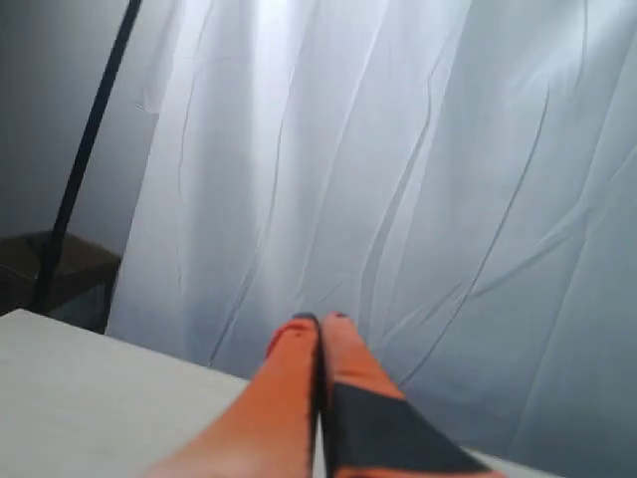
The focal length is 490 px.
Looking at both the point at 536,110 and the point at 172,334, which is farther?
the point at 172,334

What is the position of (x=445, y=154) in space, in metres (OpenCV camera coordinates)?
(0.201, -0.098, 0.770)

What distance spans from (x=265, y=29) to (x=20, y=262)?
1.895 ft

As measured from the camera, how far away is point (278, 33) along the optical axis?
75.8 centimetres

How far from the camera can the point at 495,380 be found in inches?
32.46

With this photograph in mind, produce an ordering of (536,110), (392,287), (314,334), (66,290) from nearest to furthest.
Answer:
(314,334)
(536,110)
(392,287)
(66,290)

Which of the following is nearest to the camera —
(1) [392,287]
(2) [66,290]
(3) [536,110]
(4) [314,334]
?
(4) [314,334]

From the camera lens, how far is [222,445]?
0.213 ft

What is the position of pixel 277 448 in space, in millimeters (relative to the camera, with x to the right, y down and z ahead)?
(-5, 30, 64)

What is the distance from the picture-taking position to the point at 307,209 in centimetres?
80.8

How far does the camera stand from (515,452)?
2.755ft

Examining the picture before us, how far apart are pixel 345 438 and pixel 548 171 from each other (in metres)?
0.778

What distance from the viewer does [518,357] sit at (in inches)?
31.97

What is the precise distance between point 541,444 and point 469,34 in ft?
2.226

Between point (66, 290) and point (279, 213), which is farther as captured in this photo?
point (66, 290)

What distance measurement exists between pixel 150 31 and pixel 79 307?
52.7cm

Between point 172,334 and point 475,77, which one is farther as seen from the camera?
point 172,334

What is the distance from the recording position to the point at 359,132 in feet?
2.552

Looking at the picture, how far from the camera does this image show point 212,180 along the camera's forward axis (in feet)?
2.626

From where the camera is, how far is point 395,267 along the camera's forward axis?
0.813 meters

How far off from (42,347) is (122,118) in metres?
0.383

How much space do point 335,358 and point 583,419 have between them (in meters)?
0.898

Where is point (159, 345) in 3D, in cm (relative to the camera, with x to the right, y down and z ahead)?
(-26.5, 21.5, 83.0)
